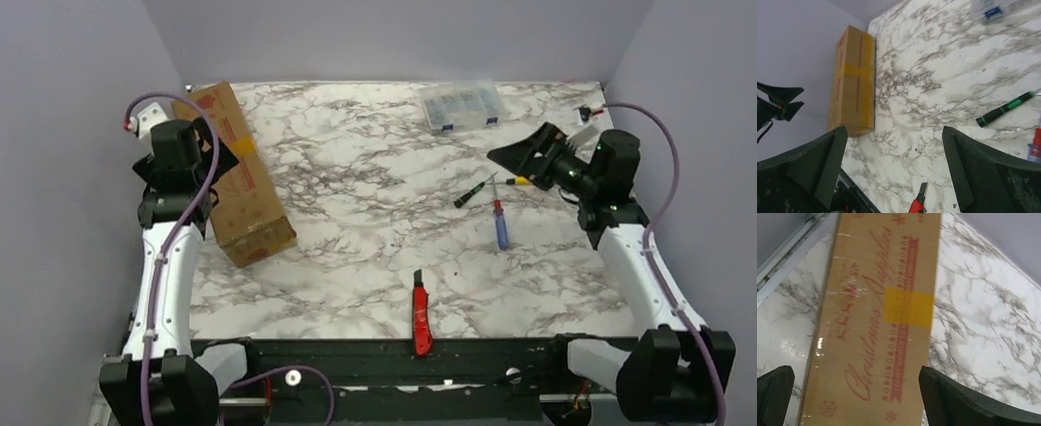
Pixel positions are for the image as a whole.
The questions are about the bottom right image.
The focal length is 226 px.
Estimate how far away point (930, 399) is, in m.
0.131
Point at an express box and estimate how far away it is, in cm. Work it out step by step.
Position in the image: (870, 420)
Opposite edges: (814, 336), (928, 346)
Span in pixels = √((928 − 814)² + (346 − 336)²) = 114 px
Real span ≈ 13.4 cm
Distance = focal length × real span ÷ span in pixels = 226 × 13.4 ÷ 114 = 26.6 cm
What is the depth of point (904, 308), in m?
0.273
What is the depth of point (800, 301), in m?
0.371
